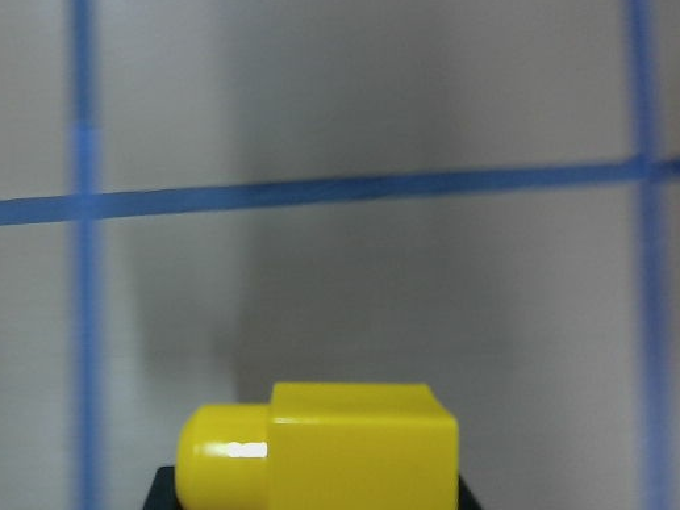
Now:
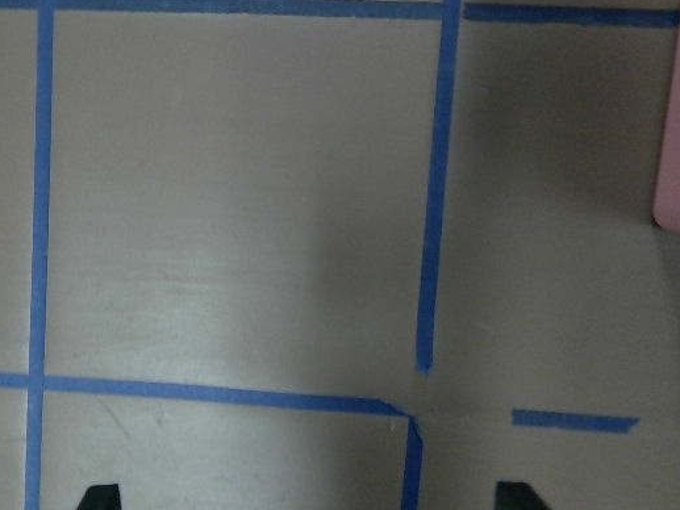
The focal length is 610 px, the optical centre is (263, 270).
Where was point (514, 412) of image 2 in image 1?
out of view
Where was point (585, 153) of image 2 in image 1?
out of view
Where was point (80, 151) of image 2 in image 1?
hidden
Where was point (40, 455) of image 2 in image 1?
out of view
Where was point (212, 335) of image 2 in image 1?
out of view
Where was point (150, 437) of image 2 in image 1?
out of view
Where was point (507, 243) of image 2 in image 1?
out of view
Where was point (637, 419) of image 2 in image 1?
out of view
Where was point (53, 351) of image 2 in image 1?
out of view
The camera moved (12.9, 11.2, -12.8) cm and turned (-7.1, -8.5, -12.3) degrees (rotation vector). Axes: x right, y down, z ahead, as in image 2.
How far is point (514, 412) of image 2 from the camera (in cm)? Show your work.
In image 1: out of view, so can't triangulate
Depth ≈ 36.5 cm
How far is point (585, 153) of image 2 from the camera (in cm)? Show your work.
In image 1: out of view, so can't triangulate
Depth ≈ 34.9 cm
